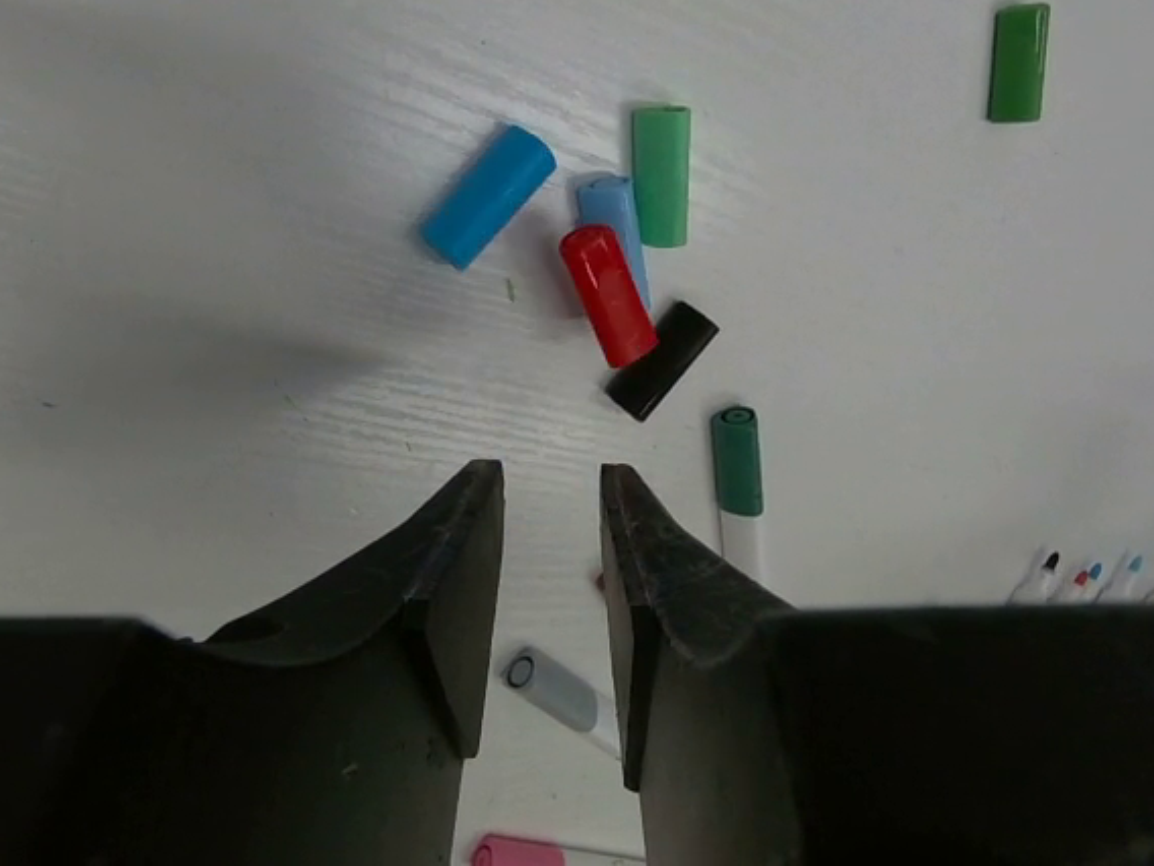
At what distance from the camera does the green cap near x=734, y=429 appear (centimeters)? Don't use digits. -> Twenty-one centimetres.
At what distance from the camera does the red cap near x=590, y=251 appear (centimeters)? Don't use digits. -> Seventeen centimetres.
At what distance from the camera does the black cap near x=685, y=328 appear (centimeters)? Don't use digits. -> Nineteen centimetres.
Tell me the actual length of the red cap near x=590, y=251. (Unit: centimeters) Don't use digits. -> Three centimetres.
